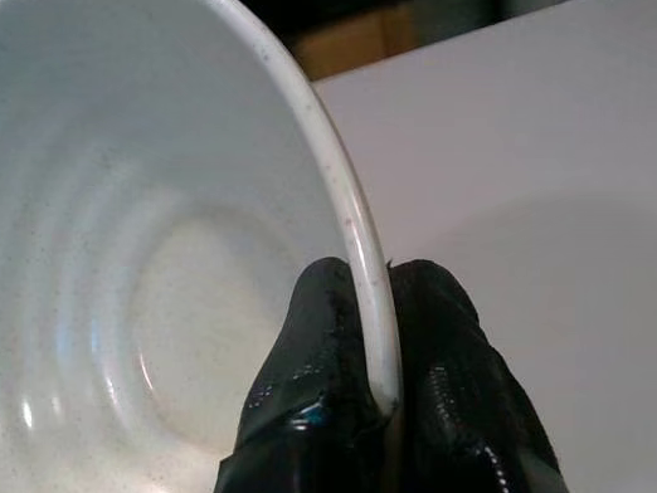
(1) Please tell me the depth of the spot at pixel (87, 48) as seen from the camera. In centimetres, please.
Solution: Roughly 12 cm
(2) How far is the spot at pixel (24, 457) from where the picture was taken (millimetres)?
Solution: Roughly 153 mm
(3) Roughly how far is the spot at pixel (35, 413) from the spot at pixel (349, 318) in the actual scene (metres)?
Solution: Roughly 0.13 m
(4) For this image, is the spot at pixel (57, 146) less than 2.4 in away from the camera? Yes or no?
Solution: No
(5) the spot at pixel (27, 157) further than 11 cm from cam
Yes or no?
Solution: Yes
